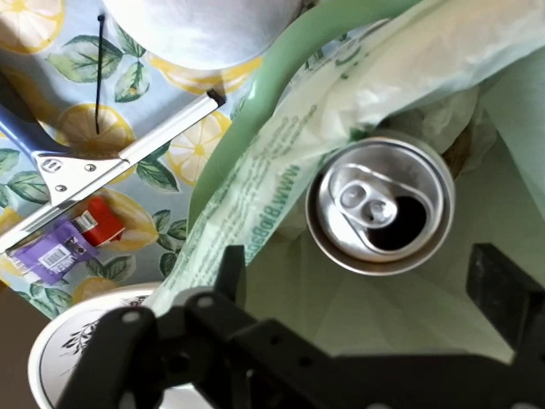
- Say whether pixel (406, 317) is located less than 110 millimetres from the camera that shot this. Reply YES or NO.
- NO
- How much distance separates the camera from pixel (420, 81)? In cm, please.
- 13.5 centimetres
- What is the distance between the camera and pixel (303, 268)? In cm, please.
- 29.4 centimetres
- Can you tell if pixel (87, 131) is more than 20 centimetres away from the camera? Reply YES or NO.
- YES
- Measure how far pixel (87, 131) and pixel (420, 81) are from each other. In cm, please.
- 31.8 centimetres
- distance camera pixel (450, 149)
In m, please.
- 0.319 metres
